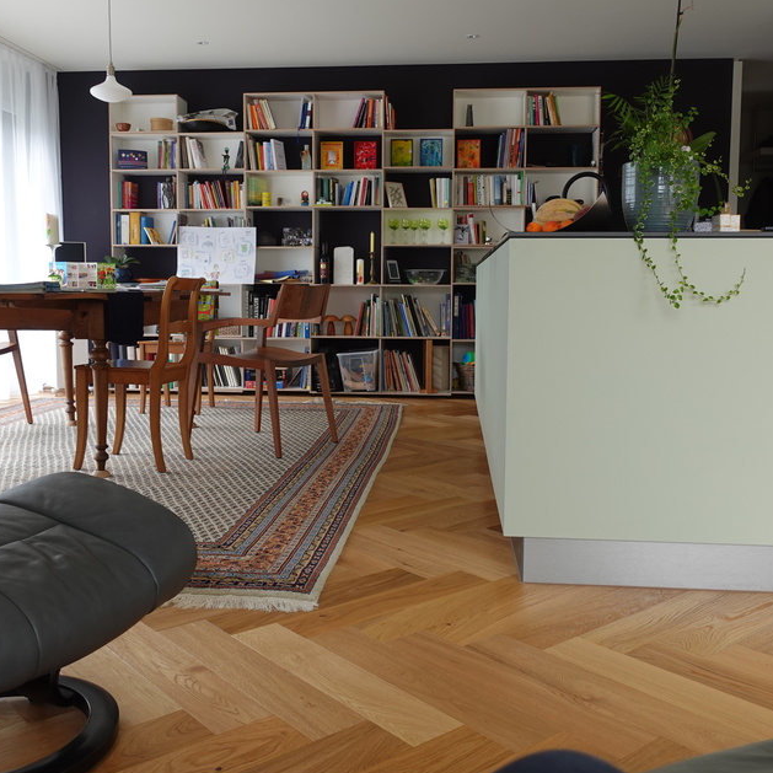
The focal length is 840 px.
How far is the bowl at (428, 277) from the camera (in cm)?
633.3
